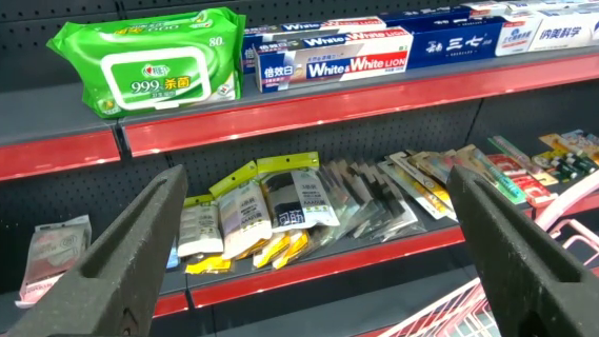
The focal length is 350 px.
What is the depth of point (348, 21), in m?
0.527
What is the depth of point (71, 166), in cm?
44.0
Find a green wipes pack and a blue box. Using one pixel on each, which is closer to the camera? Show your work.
Green wipes pack: at (155, 62), depth ≈ 39.8 cm
Blue box: at (454, 40), depth ≈ 51.0 cm
Compare the depths: 39.8 < 51.0
Closer: green wipes pack
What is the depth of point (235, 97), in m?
0.466
